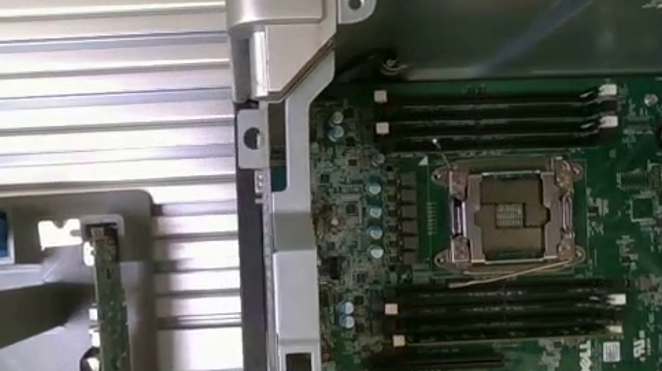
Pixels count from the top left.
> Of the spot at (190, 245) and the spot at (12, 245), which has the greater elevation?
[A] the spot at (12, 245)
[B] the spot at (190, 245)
A
